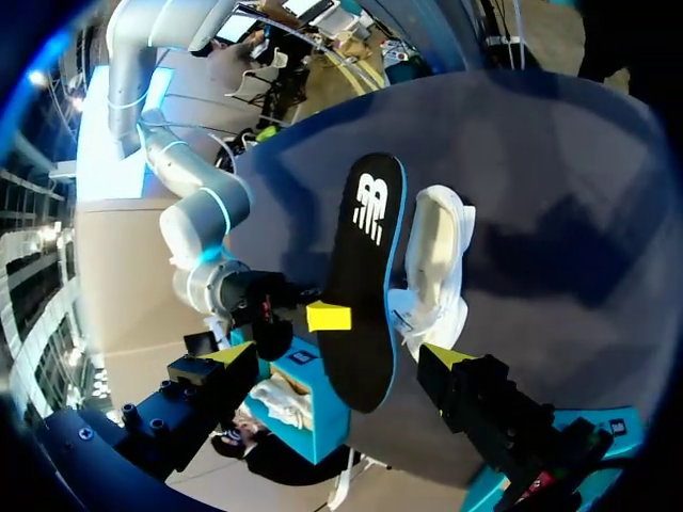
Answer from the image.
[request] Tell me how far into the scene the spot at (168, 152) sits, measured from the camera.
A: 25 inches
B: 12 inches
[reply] B: 12 inches
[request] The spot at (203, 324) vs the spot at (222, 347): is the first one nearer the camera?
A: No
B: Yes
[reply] A: No
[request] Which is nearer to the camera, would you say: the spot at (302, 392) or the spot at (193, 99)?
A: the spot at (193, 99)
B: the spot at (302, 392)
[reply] B: the spot at (302, 392)
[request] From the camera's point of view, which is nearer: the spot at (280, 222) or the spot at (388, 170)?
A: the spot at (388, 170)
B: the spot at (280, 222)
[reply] A: the spot at (388, 170)
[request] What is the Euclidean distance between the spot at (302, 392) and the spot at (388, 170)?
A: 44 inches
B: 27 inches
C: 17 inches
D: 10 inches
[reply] B: 27 inches
